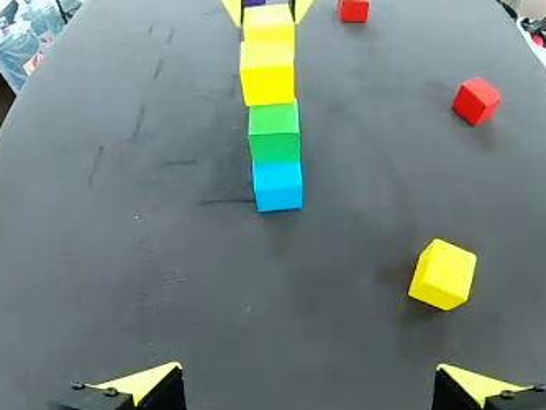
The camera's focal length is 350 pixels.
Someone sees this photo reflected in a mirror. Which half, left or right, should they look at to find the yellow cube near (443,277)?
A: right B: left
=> B: left
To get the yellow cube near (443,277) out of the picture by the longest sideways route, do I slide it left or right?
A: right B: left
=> B: left
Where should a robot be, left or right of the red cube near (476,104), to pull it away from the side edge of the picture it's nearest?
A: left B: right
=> A: left
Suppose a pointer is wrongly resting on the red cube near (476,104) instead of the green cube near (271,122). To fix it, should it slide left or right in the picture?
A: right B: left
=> B: left
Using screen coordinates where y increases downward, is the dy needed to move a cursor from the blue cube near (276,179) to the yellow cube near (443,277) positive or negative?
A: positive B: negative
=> A: positive
